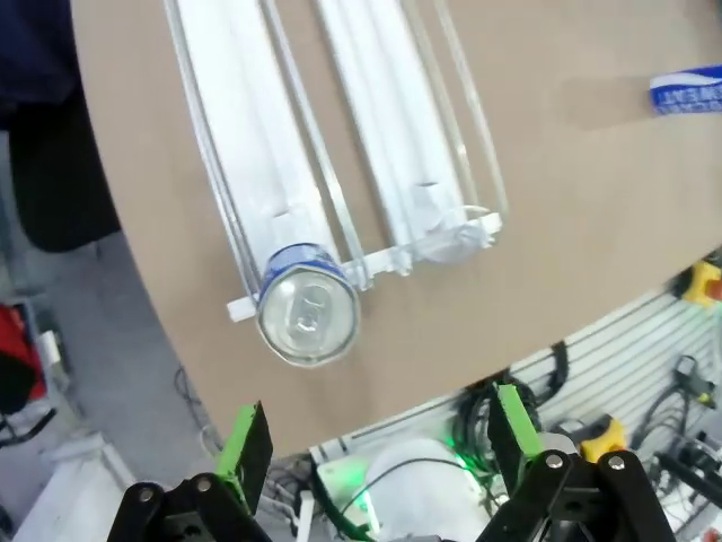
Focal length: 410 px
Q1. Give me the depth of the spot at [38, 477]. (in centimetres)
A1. Approximately 121.7 cm.

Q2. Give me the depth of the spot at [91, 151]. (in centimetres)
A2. Approximately 68.8 cm.

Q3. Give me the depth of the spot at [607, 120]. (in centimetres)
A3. Approximately 35.9 cm.

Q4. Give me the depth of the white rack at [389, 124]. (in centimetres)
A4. Approximately 31.5 cm.

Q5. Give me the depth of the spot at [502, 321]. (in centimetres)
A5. Approximately 38.3 cm.

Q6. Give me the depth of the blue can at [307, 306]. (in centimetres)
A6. Approximately 19.8 cm.

